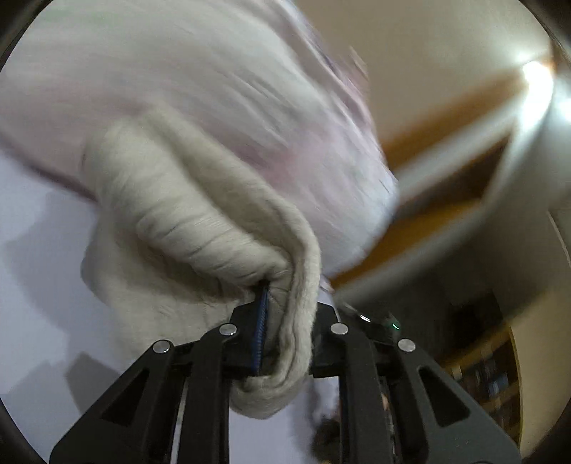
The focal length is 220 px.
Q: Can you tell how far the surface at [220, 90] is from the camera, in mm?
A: Estimated at 196 millimeters.
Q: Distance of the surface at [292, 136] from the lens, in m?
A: It's 0.304 meters away.
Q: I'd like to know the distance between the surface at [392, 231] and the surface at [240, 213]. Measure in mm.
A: It's about 1980 millimeters.
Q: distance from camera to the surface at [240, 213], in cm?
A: About 11.2 centimeters.
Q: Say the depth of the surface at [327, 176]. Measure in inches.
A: Looks like 14.6 inches.
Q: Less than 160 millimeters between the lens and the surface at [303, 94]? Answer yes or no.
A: No.
